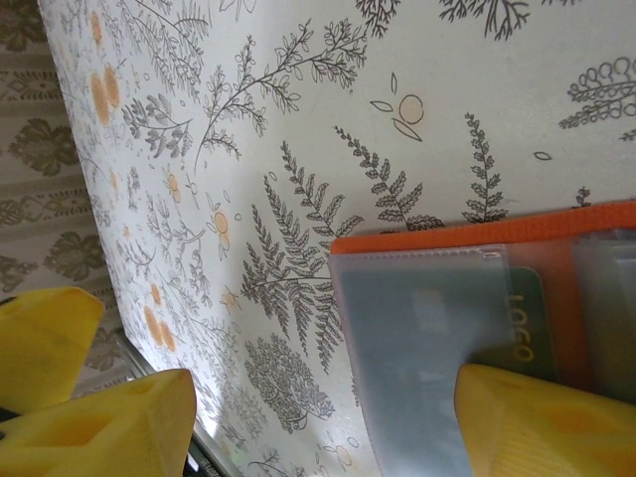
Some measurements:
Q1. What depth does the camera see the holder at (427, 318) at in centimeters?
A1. about 9.7 cm

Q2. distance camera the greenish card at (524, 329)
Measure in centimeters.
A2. about 8.2 cm

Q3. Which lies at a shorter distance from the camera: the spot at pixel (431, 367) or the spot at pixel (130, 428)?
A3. the spot at pixel (130, 428)

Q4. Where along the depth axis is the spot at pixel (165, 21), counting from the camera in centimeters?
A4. about 18.6 cm

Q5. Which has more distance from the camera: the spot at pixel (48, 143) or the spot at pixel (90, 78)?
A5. the spot at pixel (48, 143)

